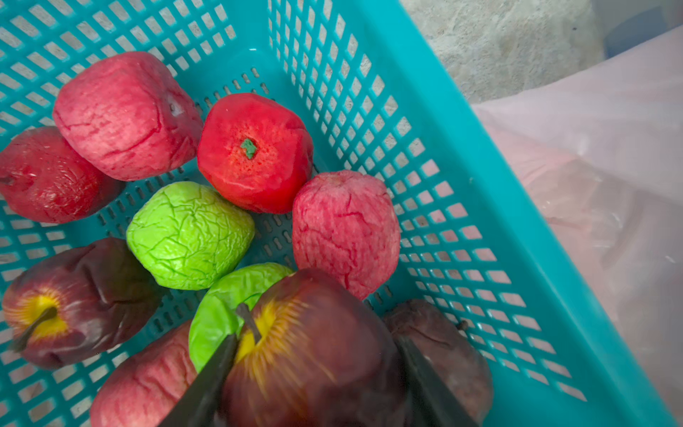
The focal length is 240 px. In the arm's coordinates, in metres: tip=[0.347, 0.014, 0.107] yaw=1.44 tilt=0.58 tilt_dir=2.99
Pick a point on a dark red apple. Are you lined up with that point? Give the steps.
Dark red apple: pixel (318, 373)
Going straight down, the gripper lands at: (328, 349)
Gap right in the picture ≈ -0.003 m
Gap up in the picture ≈ 0.007 m (measured parallel to the ground, though from here the point appears below the landing spot)
Picture right, in the arm's axes = (cos(yaw), sin(yaw)) = (cos(1.44), sin(1.44)) = (0.130, 0.991)
Picture up, in the arm's axes = (-sin(yaw), cos(yaw)) = (-0.991, 0.130)
Move = gap right × picture right + gap up × picture up = -0.003 × (0.130, 0.991) + 0.007 × (-0.991, 0.130) = (-0.007, -0.002) m
New position = tip + move = (0.347, 0.014) + (-0.007, -0.002) = (0.340, 0.012) m
Distance to move = √((-0.007)² + (-0.002)²) = 0.007 m
Lined up (within 0.02 m)? 0.007 < 0.02, so yes
